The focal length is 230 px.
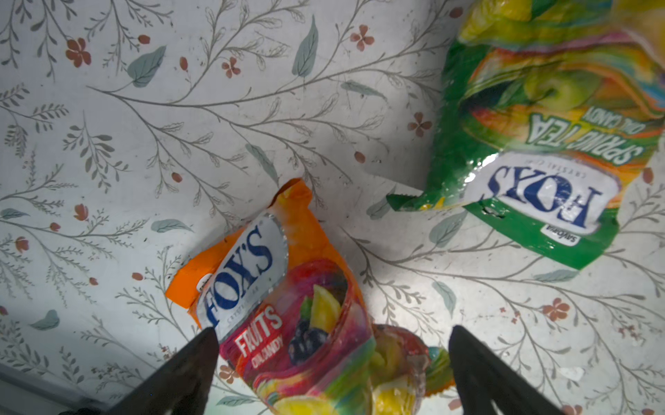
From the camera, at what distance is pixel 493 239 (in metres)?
0.15

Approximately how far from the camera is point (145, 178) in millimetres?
166

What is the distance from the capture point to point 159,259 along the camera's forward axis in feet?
0.56

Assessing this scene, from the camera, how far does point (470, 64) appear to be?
0.364 feet

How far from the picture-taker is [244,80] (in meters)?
0.15

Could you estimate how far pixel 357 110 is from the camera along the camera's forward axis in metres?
0.15

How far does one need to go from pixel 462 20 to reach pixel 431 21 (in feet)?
0.06

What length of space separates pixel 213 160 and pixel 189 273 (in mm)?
76

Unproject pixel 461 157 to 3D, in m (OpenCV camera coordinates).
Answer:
(0.058, -0.021, 0.105)

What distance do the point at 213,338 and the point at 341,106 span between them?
0.14 metres

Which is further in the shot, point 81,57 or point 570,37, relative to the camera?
point 81,57

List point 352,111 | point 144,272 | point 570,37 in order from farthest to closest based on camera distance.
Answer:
point 144,272 → point 352,111 → point 570,37

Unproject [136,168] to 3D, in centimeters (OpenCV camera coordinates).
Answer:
(-14.0, -2.6, 16.6)

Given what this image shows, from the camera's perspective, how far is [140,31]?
0.16m

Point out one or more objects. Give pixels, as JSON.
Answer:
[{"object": "orange-pink packet", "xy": [287, 305]}]

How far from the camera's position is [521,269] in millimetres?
154

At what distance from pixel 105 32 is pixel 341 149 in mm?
176

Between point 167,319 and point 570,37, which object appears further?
point 167,319
